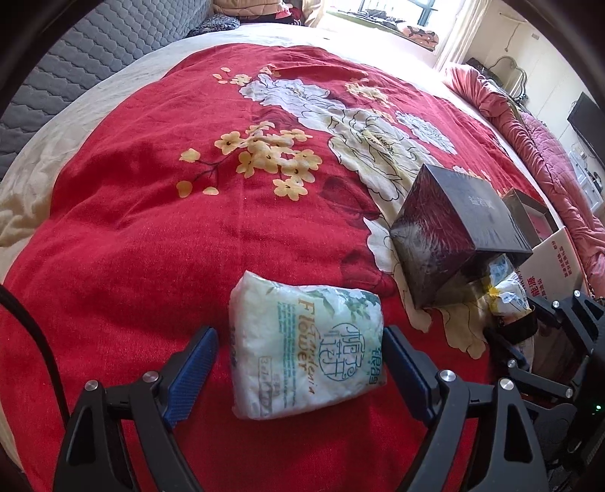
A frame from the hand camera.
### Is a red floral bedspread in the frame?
Yes

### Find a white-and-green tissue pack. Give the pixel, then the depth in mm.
x=306, y=344, 86 millimeters

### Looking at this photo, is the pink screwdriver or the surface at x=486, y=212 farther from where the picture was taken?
Not found

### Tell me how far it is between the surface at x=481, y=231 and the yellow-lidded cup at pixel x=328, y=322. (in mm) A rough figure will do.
Not in the image

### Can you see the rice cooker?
No

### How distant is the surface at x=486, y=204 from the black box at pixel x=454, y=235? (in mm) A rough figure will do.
47

